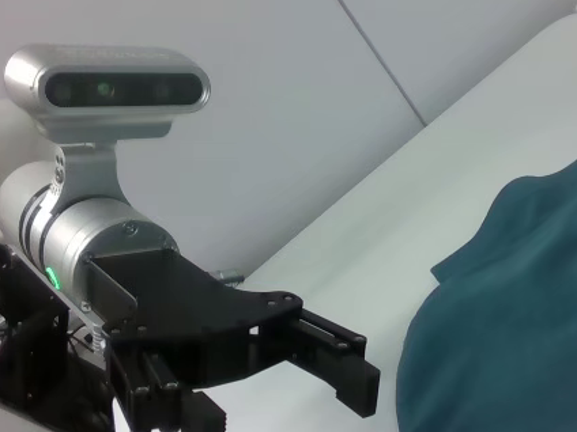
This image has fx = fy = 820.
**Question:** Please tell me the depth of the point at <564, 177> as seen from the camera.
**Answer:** Looks like 53.8 centimetres.

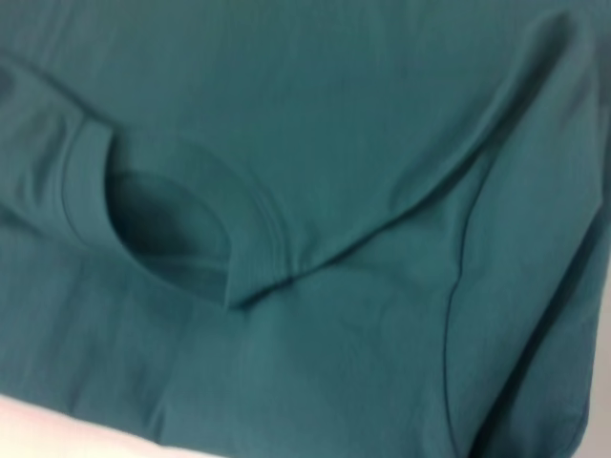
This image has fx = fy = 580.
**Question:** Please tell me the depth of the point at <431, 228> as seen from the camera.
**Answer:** Looks like 26.9 centimetres.

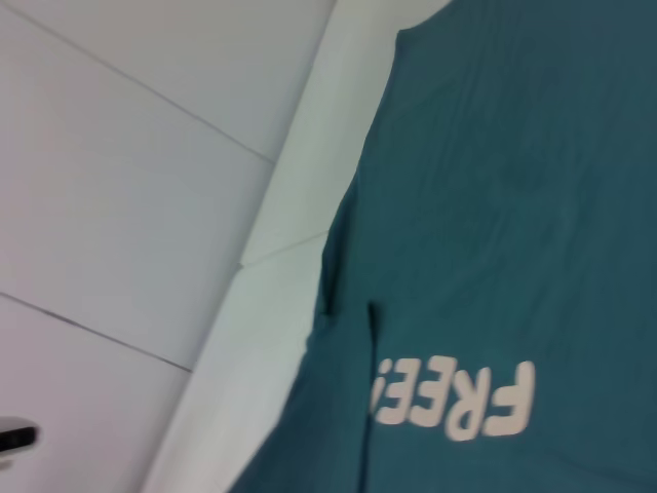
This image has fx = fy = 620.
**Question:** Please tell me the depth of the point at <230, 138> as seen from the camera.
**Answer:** Looks like 104.6 centimetres.

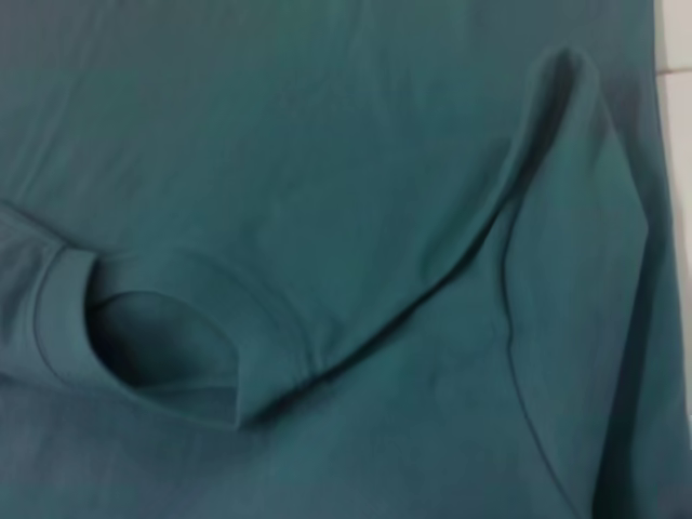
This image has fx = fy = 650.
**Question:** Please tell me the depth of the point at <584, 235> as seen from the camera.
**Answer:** Looks like 25.2 centimetres.

